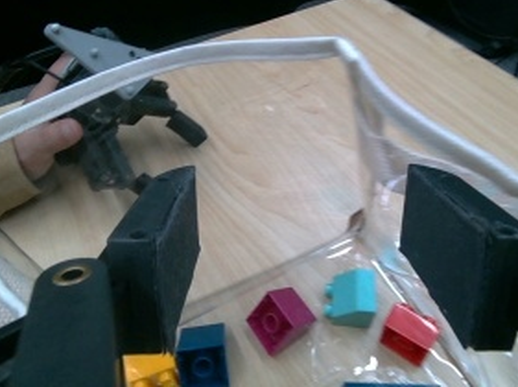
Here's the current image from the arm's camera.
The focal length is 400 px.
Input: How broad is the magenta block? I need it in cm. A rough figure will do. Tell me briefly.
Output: Approximately 4 cm.
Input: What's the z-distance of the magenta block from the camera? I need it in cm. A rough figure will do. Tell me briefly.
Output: About 27 cm from the camera.
